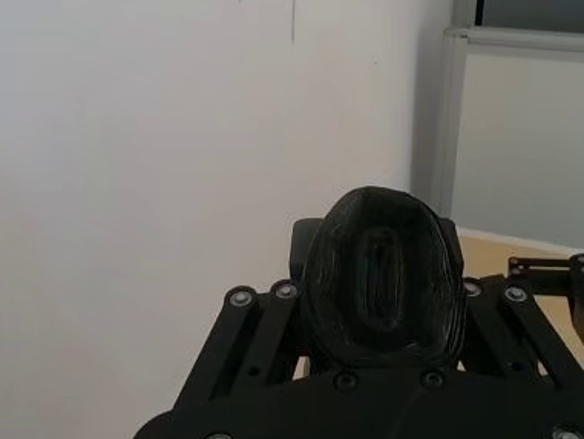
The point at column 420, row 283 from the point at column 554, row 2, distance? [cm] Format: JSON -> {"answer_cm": 110.2}
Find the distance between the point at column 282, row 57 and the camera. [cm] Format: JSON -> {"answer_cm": 45.9}
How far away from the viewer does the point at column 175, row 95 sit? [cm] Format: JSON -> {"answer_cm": 34.9}
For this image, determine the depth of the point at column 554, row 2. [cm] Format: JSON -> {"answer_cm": 106.1}
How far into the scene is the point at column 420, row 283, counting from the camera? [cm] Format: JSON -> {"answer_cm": 15.2}
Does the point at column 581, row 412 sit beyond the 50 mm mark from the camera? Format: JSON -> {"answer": true}
